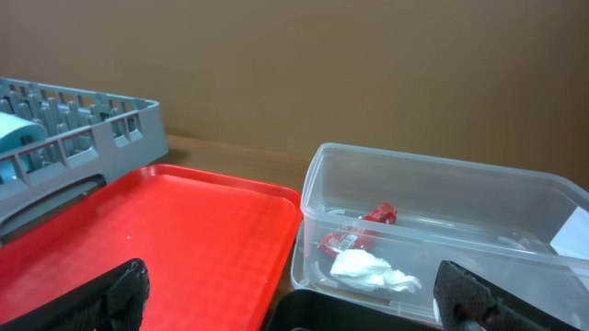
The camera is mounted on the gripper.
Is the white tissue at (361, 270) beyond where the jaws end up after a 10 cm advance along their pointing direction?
Yes.

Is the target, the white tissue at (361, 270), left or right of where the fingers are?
right

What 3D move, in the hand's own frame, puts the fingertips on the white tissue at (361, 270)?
6.8 cm right; 14.8 cm down; 15.4 cm forward.

